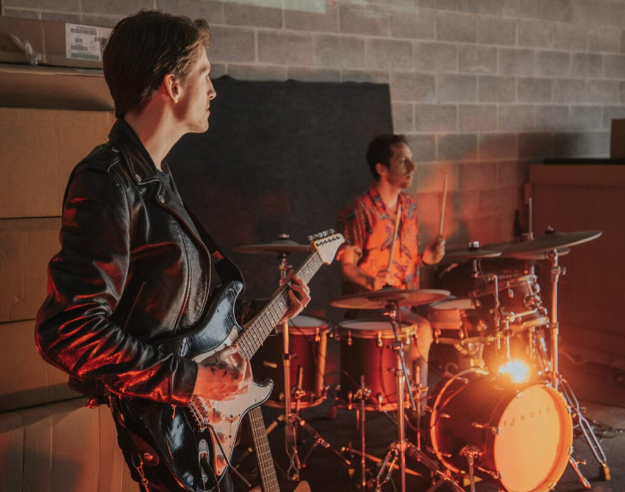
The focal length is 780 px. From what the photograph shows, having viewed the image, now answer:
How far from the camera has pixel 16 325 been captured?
2445 mm

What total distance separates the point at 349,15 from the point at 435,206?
4.75 feet

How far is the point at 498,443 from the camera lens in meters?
3.02

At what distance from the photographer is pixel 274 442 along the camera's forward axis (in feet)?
13.3

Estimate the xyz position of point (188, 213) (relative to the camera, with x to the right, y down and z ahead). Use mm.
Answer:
(-297, -77, 1852)

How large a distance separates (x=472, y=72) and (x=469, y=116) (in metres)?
0.31

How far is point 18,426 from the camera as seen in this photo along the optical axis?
2.37 m

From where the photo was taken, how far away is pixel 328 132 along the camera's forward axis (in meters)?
4.80

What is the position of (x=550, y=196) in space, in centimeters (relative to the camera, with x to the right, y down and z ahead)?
(178, -37, 580)

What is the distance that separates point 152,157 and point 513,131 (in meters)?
4.51

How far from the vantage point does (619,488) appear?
11.0 ft

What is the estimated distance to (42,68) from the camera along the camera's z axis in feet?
8.19

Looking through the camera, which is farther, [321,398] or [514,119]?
[514,119]

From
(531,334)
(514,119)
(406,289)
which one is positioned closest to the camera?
(406,289)

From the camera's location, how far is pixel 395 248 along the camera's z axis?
14.1 ft

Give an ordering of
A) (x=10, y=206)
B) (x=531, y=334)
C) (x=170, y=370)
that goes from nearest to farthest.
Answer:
1. (x=170, y=370)
2. (x=10, y=206)
3. (x=531, y=334)

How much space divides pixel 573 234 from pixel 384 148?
119 centimetres

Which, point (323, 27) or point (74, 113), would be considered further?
point (323, 27)

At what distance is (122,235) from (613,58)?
19.0 ft

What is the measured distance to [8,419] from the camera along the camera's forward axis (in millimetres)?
2373

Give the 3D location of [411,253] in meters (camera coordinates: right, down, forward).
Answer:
(0.56, 0.04, 4.39)

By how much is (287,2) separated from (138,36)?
3.12 meters
